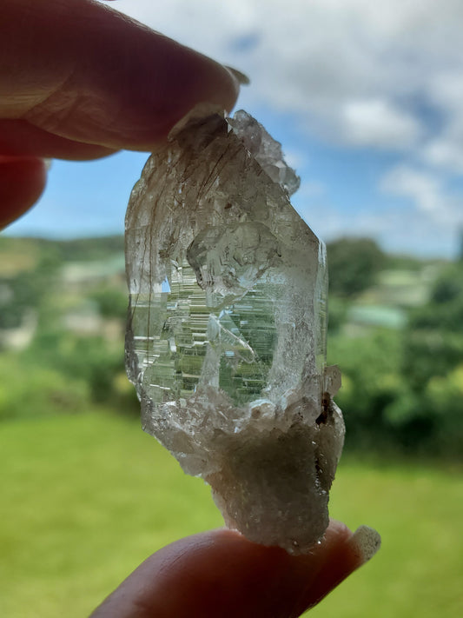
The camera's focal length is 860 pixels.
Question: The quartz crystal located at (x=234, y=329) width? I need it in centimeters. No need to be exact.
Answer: 3 centimeters.

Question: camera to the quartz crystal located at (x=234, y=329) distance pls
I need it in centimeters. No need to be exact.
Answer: 12 centimeters.

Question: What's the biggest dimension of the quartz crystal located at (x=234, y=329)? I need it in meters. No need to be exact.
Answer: 0.06 meters.

